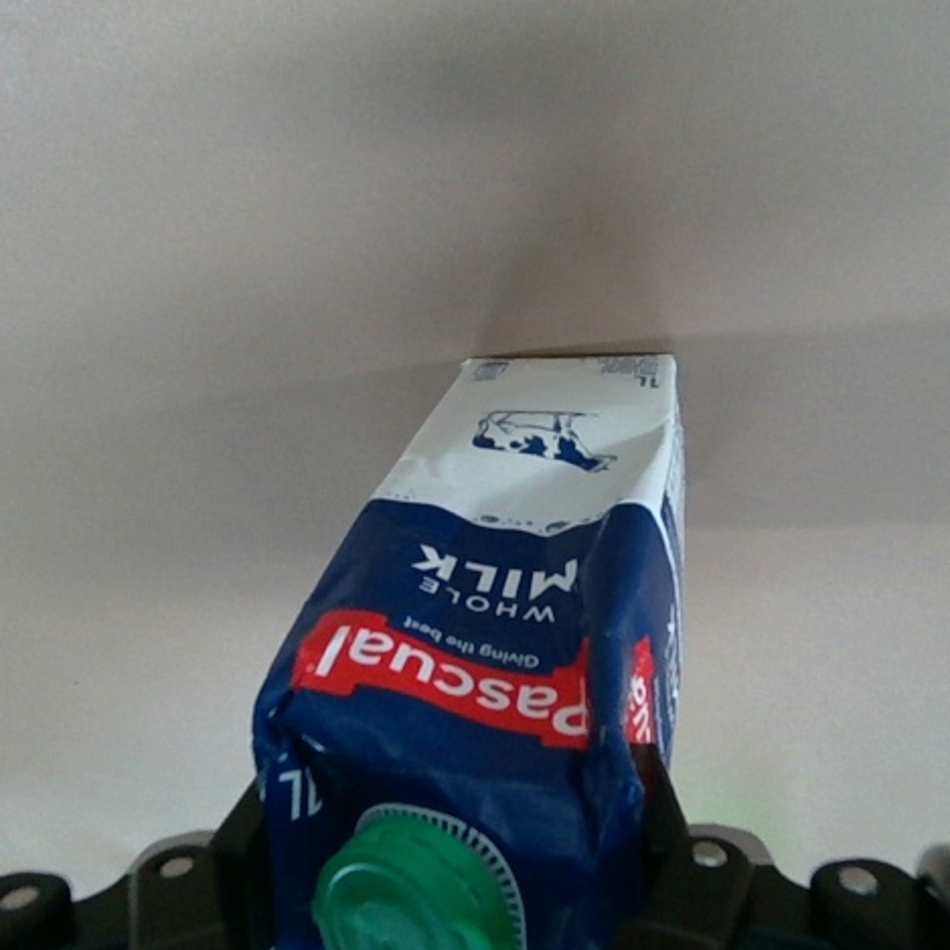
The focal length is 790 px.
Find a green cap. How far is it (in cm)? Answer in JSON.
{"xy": [406, 896], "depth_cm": 10.8}
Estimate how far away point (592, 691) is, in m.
0.121
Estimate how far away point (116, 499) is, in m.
0.364
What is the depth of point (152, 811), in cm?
55.2
